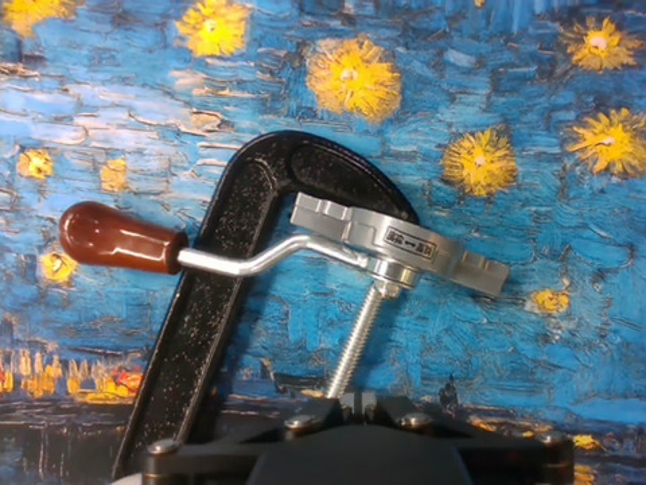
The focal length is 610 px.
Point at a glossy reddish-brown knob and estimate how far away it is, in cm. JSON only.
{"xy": [106, 240], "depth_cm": 38.3}
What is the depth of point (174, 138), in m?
0.426
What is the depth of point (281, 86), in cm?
42.9
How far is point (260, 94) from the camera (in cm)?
42.8
